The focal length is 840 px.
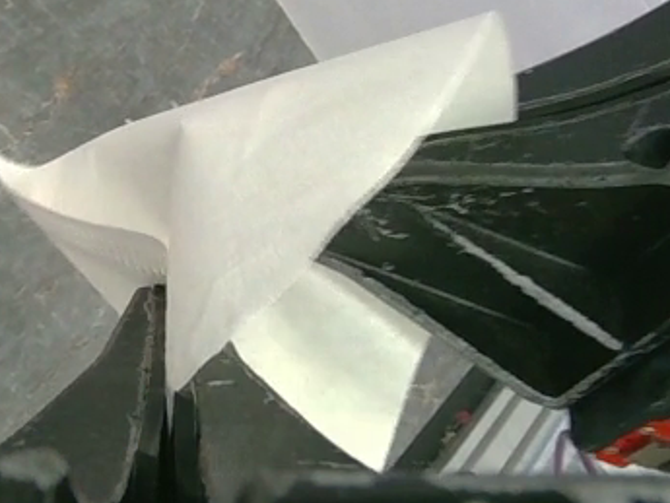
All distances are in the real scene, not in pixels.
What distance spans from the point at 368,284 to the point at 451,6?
614 mm

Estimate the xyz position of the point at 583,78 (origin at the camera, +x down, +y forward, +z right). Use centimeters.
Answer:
(-3.2, 16.1, 4.4)

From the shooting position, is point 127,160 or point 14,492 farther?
point 127,160

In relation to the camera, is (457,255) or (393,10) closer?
(457,255)

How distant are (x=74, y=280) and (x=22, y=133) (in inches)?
4.28

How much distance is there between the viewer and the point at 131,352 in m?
0.108

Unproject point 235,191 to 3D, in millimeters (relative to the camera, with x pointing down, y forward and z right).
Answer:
(-11, 148, -18)

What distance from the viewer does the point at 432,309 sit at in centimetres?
18.4

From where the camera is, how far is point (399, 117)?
0.155 m

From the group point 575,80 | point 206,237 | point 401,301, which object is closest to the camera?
point 206,237

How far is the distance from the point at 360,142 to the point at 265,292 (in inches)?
1.35

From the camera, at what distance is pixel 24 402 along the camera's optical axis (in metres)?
0.478

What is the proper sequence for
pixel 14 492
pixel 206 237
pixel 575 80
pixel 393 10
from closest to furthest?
pixel 14 492 < pixel 206 237 < pixel 575 80 < pixel 393 10

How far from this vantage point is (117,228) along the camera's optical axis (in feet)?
0.516

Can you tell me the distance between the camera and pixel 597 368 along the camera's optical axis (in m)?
0.180

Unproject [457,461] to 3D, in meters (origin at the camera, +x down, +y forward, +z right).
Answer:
(0.168, 0.712, 0.094)

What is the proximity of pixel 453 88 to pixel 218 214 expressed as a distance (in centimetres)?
4.9

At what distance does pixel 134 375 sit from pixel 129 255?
0.061 meters

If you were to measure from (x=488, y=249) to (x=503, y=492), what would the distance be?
0.456 ft

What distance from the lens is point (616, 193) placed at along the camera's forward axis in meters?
0.160

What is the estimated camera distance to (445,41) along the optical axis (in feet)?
0.525

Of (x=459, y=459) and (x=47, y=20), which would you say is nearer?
(x=47, y=20)

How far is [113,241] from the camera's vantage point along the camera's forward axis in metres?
0.159
